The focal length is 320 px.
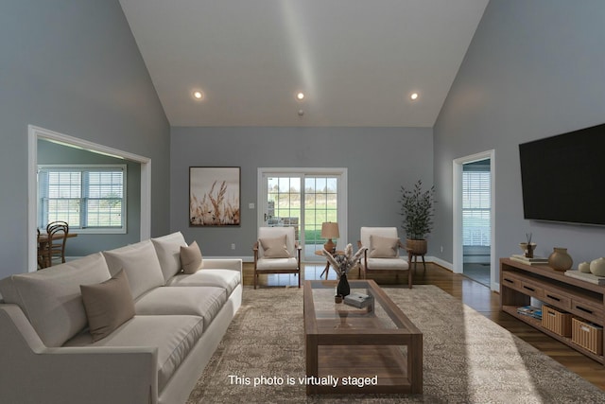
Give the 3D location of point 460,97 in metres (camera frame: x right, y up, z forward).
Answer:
(2.79, 1.83, 5.71)

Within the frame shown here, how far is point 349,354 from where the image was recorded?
255 centimetres

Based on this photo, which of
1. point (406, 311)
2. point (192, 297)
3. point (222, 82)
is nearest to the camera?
point (192, 297)

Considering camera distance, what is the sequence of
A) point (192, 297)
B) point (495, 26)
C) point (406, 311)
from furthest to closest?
point (495, 26)
point (406, 311)
point (192, 297)

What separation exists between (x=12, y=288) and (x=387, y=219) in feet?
20.2

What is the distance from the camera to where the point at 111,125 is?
15.1ft

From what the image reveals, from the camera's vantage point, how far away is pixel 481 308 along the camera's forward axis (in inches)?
155

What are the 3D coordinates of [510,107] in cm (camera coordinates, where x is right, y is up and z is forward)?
(278, 126, 432)

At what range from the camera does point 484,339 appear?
3.06 m

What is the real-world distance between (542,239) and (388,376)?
282cm

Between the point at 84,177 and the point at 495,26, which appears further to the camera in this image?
the point at 84,177

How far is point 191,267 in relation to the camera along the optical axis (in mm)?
3703

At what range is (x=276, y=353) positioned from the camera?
2764 millimetres

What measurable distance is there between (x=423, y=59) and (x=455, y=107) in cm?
108

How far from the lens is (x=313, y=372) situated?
7.06ft

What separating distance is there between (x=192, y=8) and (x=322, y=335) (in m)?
4.93

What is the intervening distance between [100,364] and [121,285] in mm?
696

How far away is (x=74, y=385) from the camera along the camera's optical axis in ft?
5.34

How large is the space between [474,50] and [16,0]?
19.2 ft

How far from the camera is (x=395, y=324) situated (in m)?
2.44

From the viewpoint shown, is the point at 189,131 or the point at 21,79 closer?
the point at 21,79

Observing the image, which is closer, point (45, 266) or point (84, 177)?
point (45, 266)

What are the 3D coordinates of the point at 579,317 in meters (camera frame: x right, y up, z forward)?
(2.47, -1.03, 2.89)
